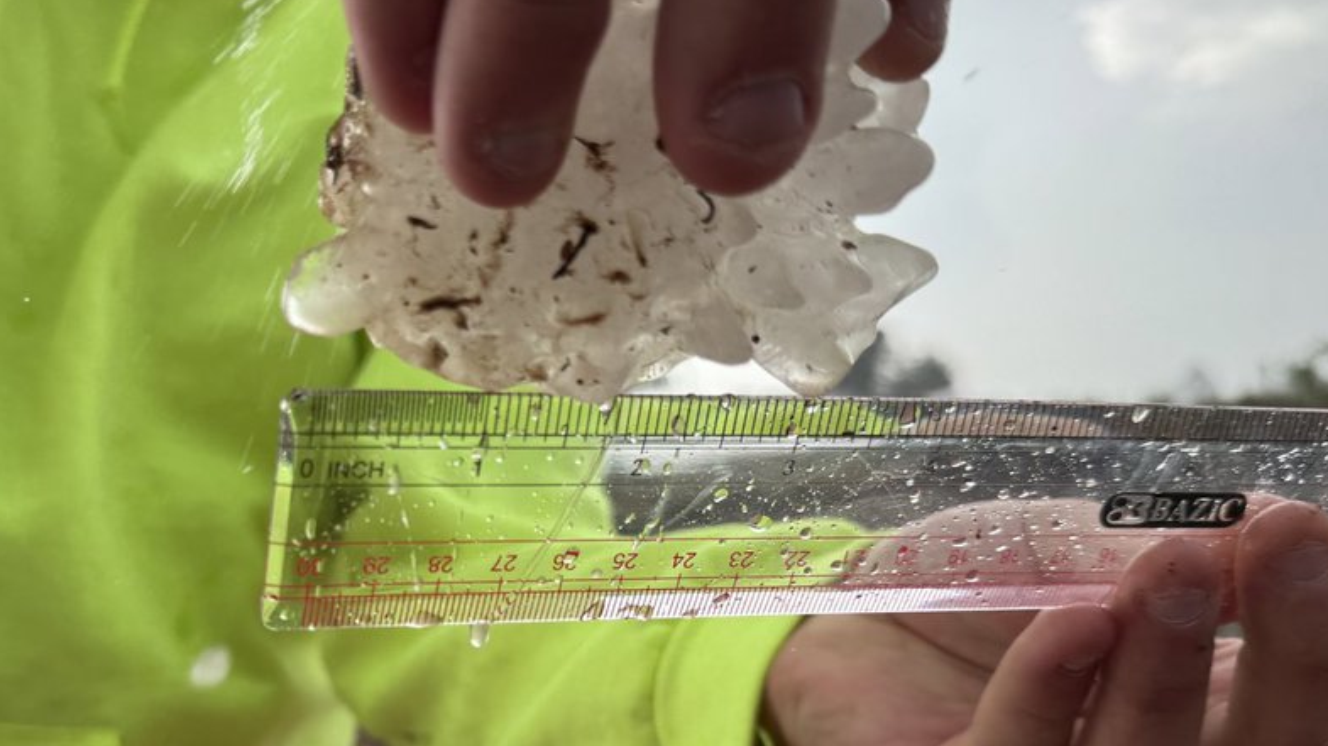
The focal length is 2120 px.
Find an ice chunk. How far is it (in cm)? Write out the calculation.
Position in the image: (626, 230)
Edge pixels: (286, 285), (926, 176)
Size in the image = sqrt((926 - 286)^2 + (285 - 176)^2) = 649 px
Actual size ≈ 10.2 cm
Depth = focal length * actual size / size in the image = 2120 * 10.2 / 649 = 33.3 cm
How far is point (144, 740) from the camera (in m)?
0.47
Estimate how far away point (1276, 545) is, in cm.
38.2
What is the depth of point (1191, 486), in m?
0.40
